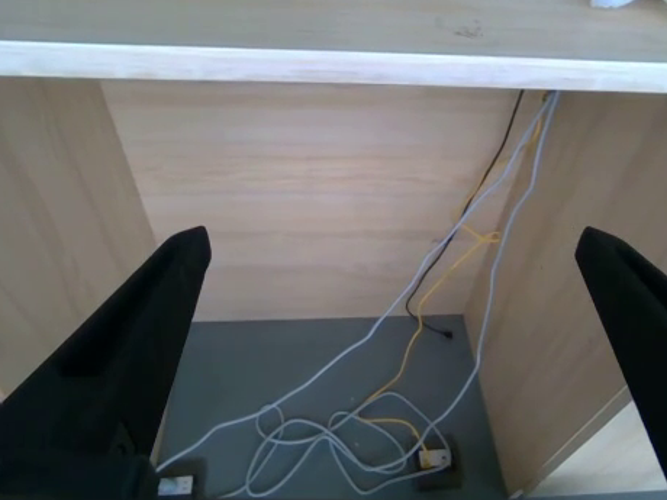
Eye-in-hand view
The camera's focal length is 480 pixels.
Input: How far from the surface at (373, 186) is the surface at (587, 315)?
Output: About 46.8 centimeters
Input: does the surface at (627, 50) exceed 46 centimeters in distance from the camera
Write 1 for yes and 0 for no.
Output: 0
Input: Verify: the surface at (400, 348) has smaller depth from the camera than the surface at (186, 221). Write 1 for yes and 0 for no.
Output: 0
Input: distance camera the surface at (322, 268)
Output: About 116.9 centimeters
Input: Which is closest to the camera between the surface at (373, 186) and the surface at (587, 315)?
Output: The surface at (587, 315)
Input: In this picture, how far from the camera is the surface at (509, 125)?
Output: About 88.5 centimeters
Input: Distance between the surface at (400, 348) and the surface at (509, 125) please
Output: About 63.0 centimeters
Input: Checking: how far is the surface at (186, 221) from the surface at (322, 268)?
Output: About 33.0 centimeters
